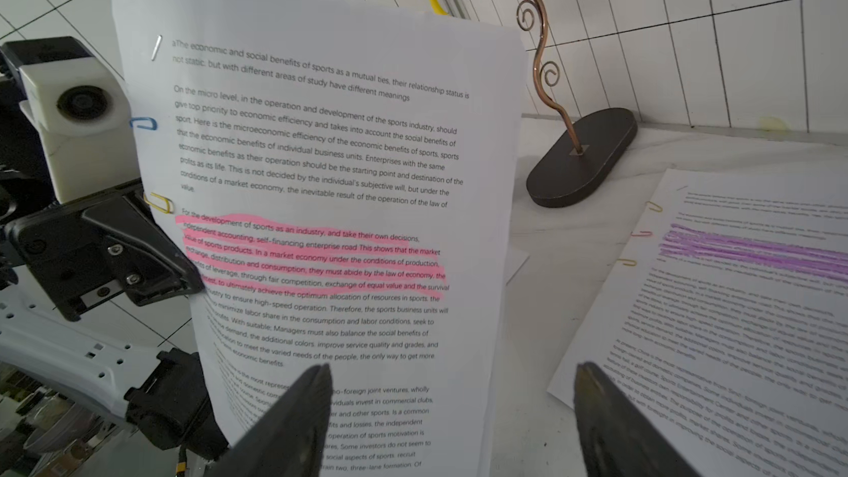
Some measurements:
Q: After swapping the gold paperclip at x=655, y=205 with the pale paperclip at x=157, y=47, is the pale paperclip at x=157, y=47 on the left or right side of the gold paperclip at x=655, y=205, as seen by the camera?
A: right
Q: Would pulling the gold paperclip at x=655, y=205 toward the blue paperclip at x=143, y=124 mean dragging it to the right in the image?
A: no
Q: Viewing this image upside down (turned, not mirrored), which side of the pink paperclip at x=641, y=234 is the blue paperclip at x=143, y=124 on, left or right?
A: right
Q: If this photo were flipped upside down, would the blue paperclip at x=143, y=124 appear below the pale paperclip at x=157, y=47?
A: no
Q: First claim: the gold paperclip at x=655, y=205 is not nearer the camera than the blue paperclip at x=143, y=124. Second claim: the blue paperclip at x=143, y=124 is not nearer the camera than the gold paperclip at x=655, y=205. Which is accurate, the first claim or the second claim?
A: the first claim
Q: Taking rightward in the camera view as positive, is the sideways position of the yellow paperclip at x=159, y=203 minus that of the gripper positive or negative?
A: negative
